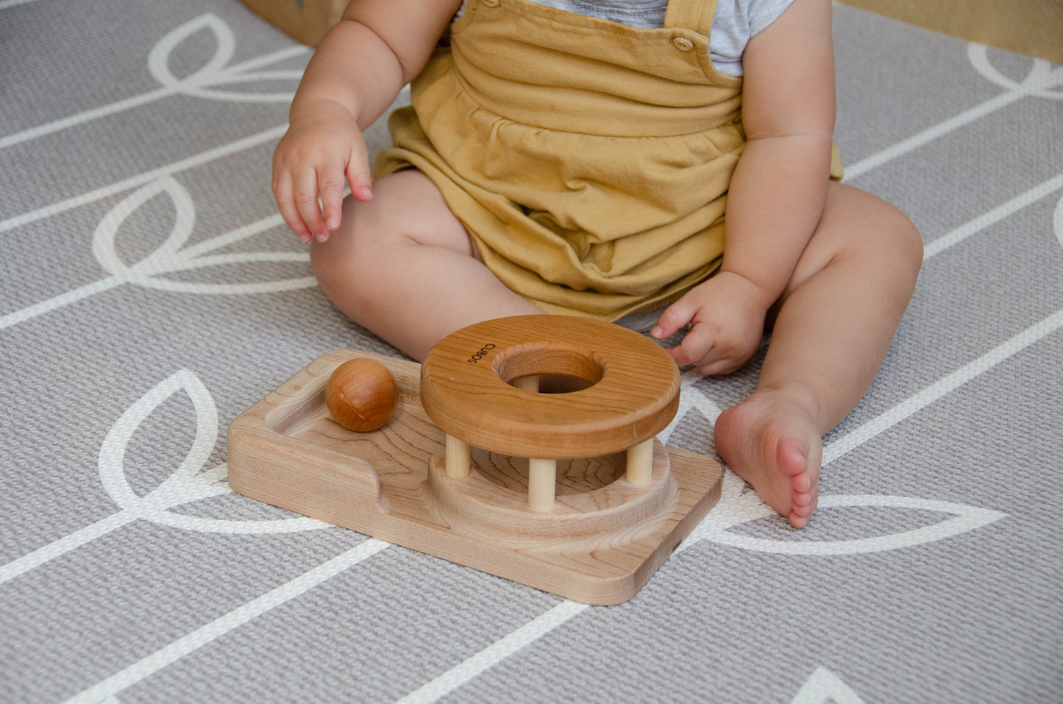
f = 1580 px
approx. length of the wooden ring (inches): 5.6
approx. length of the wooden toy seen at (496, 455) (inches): 11.1
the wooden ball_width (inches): 1.8
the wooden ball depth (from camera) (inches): 37.9
